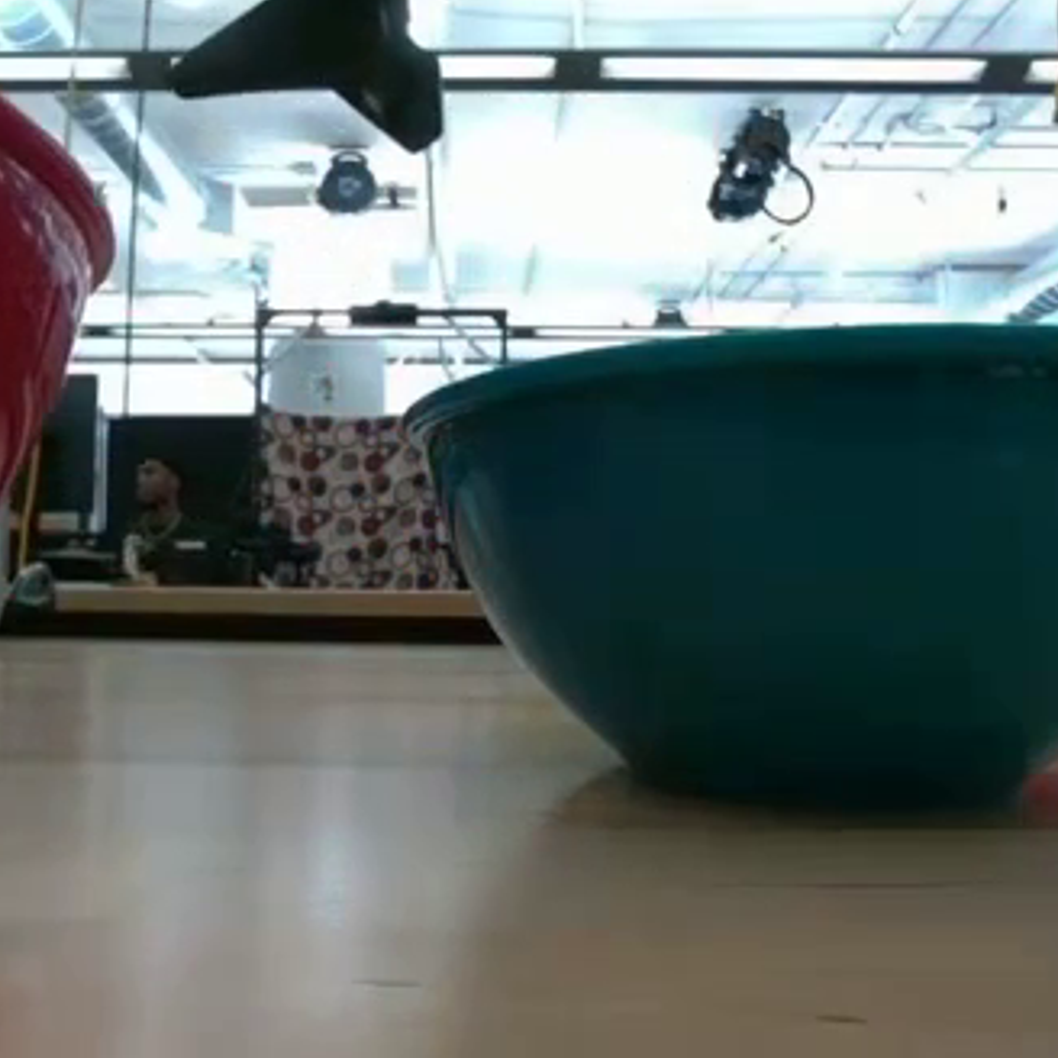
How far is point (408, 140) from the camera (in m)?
0.410
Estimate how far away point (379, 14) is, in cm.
37.8
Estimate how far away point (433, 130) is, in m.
0.413
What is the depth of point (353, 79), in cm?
36.9
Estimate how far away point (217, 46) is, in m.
0.353
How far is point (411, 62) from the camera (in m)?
0.405
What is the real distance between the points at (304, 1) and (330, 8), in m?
0.009
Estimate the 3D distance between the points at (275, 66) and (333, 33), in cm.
2.6
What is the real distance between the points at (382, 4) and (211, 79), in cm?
7.2
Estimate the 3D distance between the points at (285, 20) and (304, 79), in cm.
2.3
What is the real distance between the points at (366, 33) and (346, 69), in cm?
1.4
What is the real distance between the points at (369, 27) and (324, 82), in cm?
2.5
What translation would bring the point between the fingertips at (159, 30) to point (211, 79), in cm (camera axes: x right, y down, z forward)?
1.2, 0.9, 1.7
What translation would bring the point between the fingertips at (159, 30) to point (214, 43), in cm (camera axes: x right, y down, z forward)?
1.1, -0.6, 2.5
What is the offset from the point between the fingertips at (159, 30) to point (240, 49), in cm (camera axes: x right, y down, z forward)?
2.0, -0.4, 2.5
